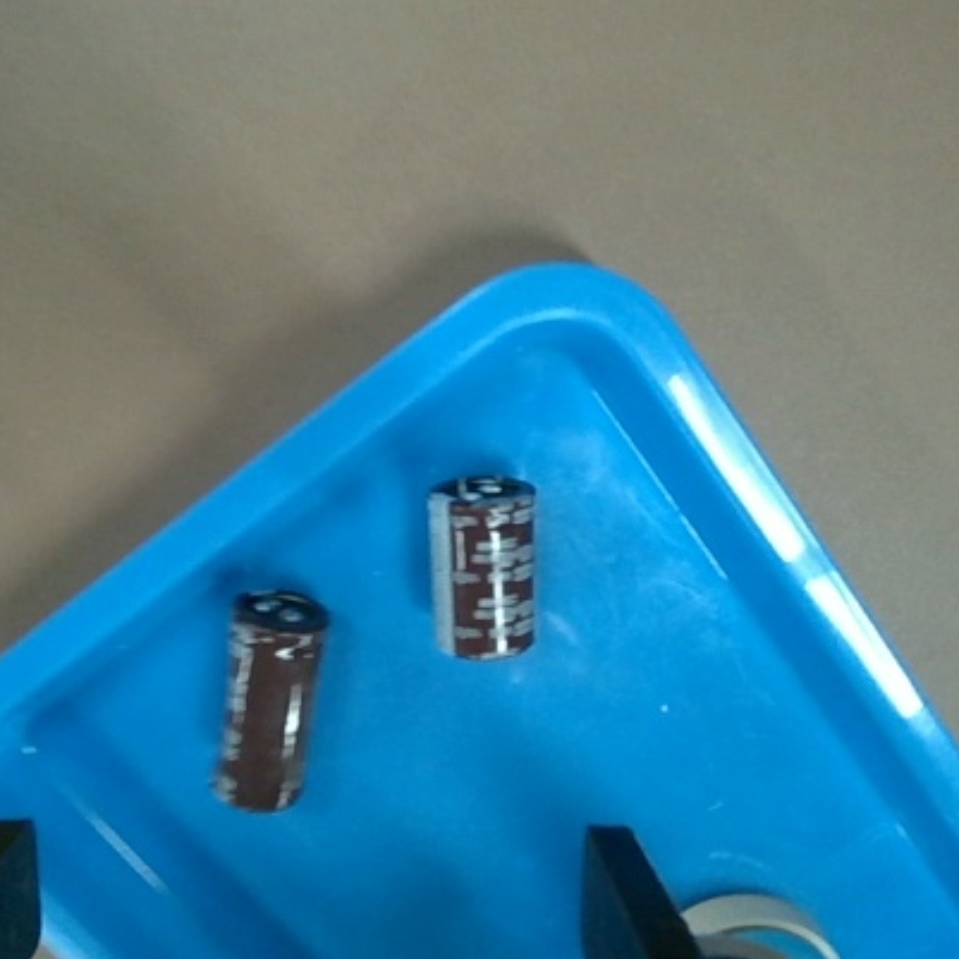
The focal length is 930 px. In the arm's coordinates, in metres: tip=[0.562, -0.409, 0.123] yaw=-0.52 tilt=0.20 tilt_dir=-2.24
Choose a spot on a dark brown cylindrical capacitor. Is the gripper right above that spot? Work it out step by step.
Dark brown cylindrical capacitor: pixel (278, 627)
Where the gripper would land: (347, 610)
Offset right in the image ≈ -0.018 m
Offset up in the image ≈ 0.003 m
Image right, in the arm's axes = (cos(yaw), sin(yaw)) = (cos(-0.52), sin(-0.52)) = (0.868, -0.497)
Image up, in the arm's axes = (-sin(yaw), cos(yaw)) = (0.497, 0.868)
Move = offset right · image right + offset up · image up = -0.018 · (0.868, -0.497) + 0.003 · (0.497, 0.868) = (-0.014, 0.012) m
New position = tip + move = (0.562, -0.409) + (-0.014, 0.012) = (0.548, -0.397) m
Distance to move = √((-0.014)² + 0.012²) = 0.018 m
Lined up (within 0.02 m)? 0.018 < 0.02, so yes
